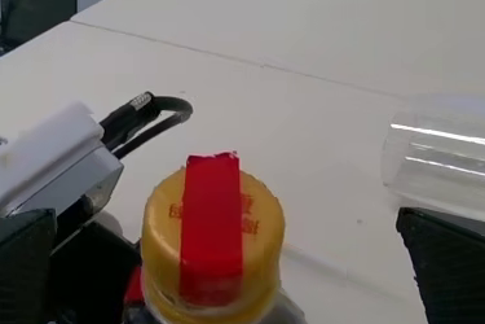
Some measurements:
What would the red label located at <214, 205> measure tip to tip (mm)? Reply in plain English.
The length of the red label located at <214, 205> is about 31 millimetres.
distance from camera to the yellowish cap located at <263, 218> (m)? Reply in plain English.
The yellowish cap located at <263, 218> is at a depth of 0.098 metres.
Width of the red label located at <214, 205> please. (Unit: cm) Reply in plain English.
To grasp the red label located at <214, 205>, the gripper must open about 1.1 centimetres.
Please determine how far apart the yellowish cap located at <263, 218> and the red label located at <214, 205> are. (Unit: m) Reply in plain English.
The actual distance between the yellowish cap located at <263, 218> and the red label located at <214, 205> is close to 0.010 metres.
